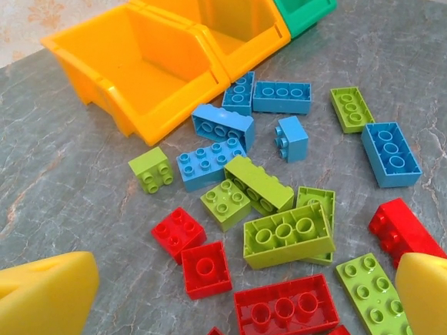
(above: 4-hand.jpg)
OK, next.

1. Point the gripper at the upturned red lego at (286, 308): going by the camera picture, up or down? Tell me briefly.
Go down to aim at the upturned red lego at (286, 308).
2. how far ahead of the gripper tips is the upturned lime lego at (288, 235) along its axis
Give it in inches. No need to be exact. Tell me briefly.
It's 4 in.
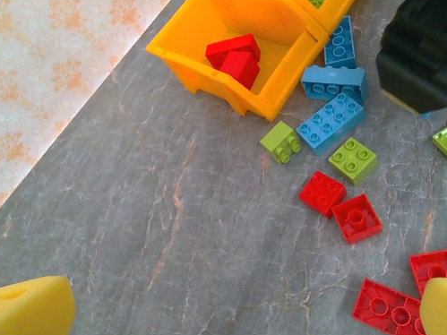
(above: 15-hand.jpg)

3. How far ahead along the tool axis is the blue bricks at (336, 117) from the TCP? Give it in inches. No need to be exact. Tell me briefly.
The blue bricks at (336, 117) is 11 in ahead.
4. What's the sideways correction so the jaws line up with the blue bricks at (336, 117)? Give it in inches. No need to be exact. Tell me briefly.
Should be 4 in to the right.
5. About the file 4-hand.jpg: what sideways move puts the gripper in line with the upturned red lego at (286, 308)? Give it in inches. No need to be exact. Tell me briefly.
That's 1 in to the right.
